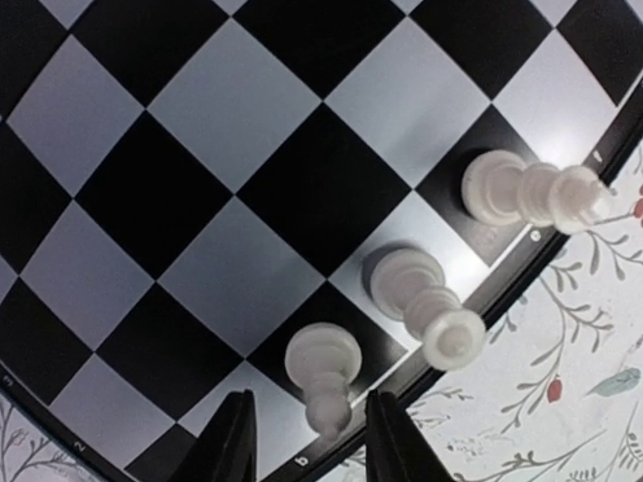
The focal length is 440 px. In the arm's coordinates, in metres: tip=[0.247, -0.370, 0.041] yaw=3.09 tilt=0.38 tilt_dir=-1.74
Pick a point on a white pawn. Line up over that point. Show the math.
White pawn: at (323, 358)
Going straight down, the gripper lands at: (311, 410)
Gap right in the image ≈ 0.003 m
Gap up in the image ≈ 0.009 m
Image right, in the arm's axes = (cos(yaw), sin(yaw)) = (cos(3.09), sin(3.09)) = (-0.999, 0.052)
Image up, in the arm's axes = (-sin(yaw), cos(yaw)) = (-0.052, -0.999)
Move = gap right * image right + gap up * image up = 0.003 * (-0.999, 0.052) + 0.009 * (-0.052, -0.999) = (-0.003, -0.009) m
Target = tip + move = (0.247, -0.370) + (-0.003, -0.009) = (0.244, -0.379) m
Length of the move = sqrt((-0.003)^2 + (-0.009)^2) = 0.009 m
Lined up before moving (within 0.02 m)? 0.009 < 0.02, so yes
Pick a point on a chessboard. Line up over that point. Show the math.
Chessboard: at (174, 121)
Going straight down, the gripper lands at: (311, 410)
Gap right in the image ≈ -0.034 m
Gap up in the image ≈ 0.067 m
Image right, in the arm's axes = (cos(yaw), sin(yaw)) = (cos(3.09), sin(3.09)) = (-0.999, 0.052)
Image up, in the arm's axes = (-sin(yaw), cos(yaw)) = (-0.052, -0.999)
Move = gap right * image right + gap up * image up = -0.034 * (-0.999, 0.052) + 0.067 * (-0.052, -0.999) = (0.030, -0.069) m
Target = tip + move = (0.247, -0.370) + (0.030, -0.069) = (0.277, -0.439) m
Length of the move = sqrt(0.030^2 + (-0.069)^2) = 0.075 m
Lined up before moving (within 0.02 m)? 0.075 >= 0.02, so no
